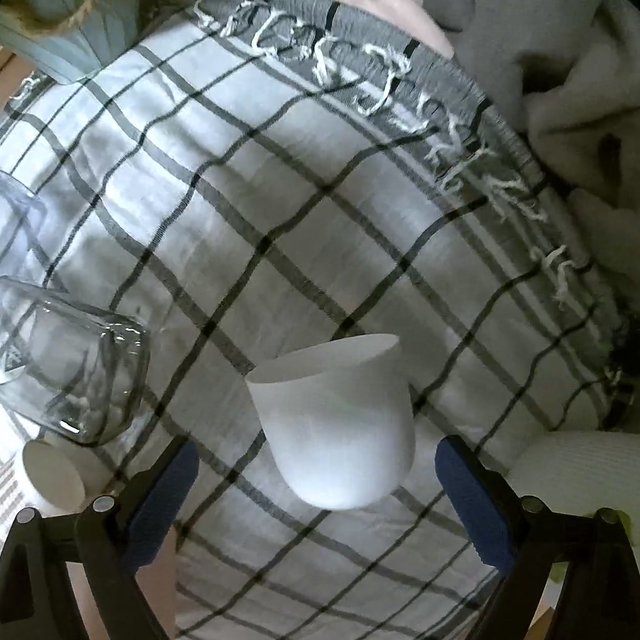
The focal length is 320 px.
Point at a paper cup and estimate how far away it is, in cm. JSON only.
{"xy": [335, 411], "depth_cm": 10.6}
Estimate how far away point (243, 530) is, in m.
0.17
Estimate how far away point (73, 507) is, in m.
0.12
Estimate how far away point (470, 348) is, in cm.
18.0
